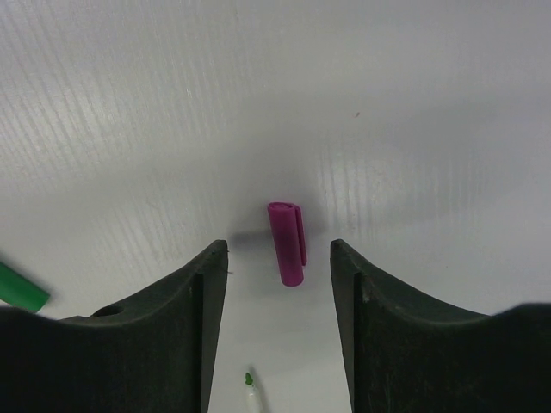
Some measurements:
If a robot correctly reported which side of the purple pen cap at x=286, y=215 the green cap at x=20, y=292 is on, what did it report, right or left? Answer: left
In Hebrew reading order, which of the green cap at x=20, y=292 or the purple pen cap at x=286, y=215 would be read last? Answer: the green cap
